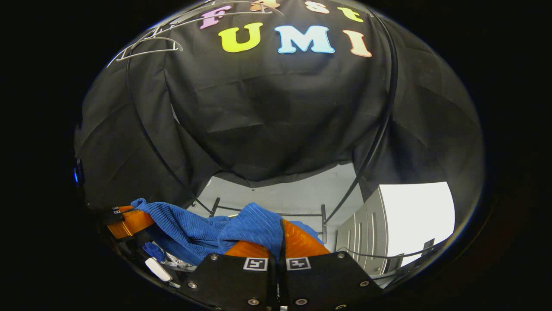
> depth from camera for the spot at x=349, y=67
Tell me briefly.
Depth: 599 mm.
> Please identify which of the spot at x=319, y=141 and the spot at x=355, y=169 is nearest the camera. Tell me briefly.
Closer: the spot at x=319, y=141
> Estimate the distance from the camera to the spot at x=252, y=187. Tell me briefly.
That's 1115 mm.
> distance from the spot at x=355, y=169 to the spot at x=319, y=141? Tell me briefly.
It's about 520 mm.
